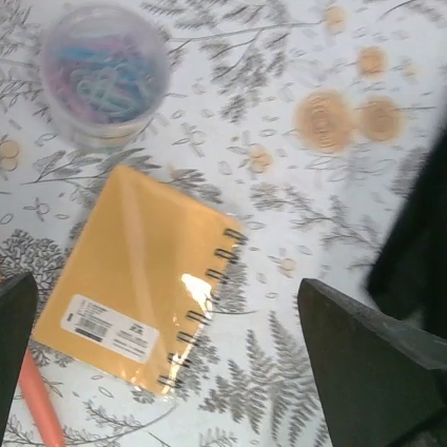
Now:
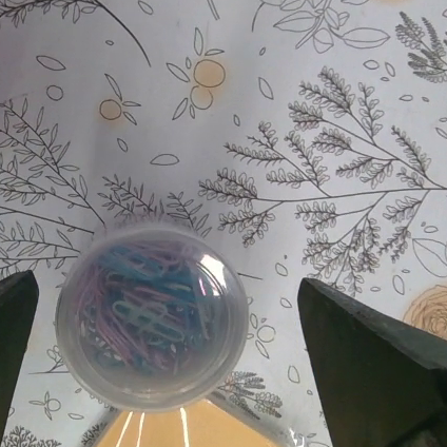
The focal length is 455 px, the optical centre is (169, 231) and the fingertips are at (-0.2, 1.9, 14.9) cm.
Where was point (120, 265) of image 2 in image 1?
[78, 56]
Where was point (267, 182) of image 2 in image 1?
[177, 26]
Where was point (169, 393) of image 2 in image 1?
[123, 132]
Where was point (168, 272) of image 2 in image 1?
[114, 59]
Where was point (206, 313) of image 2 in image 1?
[144, 88]
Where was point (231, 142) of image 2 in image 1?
[146, 1]
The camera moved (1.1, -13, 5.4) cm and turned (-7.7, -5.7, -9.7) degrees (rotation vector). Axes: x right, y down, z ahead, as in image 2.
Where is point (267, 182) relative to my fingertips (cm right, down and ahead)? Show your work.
In image 1: (177, 26)
Lens distortion: small
Corrected for the turn = (177, 26) rotated by (7.7, 5.7, 9.7) degrees = (268, -47)
Parallax in y = -47 − 182 = -229 px
Pixels from centre = -47 − 231 = -278 px
Depth = (focal length × move down − pixels from centre × move ahead) / parallax = (455 × (-13) − (-278) × 5.4) / (-229) = (-5915 − (-1501.2)) / (-229) = -4413.8 / (-229) = 19.3 cm
Right of the camera = (x − centre x) × depth / focal length = (267 − 169) × 19.3 / 455 = 4.2 cm
Down from the camera = (y − centre y) × depth / focal length = (182 − 231) × 19.3 / 455 = -2.1 cm
Offset = (right, down, depth) − fingertips = (4.2, -2.1, 19.3) − (-0.2, 1.9, 14.9) = (4.4, -4.0, 4.4) cm
Would closing now pinch that exact spot? no
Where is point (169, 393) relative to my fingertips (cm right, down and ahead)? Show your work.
In image 1: (123, 132)
Lens distortion: small
Corrected for the turn = (123, 132) rotated by (7.7, 5.7, 9.7) degrees = (191, 64)
Parallax in y = 64 − 393 = -329 px
Pixels from centre = 64 − 231 = -167 px
Depth = (focal length × move down − pixels from centre × move ahead) / parallax = (455 × (-13) − (-167) × 5.4) / (-329) = (-5915 − (-901.8)) / (-329) = -5013.2 / (-329) = 15.2 cm
Right of the camera = (x − centre x) × depth / focal length = (169 − 169) × 15.2 / 455 = 0.0 cm
Down from the camera = (y − centre y) × depth / focal length = (393 − 231) × 15.2 / 455 = 5.4 cm
Offset = (right, down, depth) − fingertips = (0.0, 5.4, 15.2) − (-0.2, 1.9, 14.9) = (0.2, 3.5, 0.3) cm
Would closing now pinch that exact spot? no
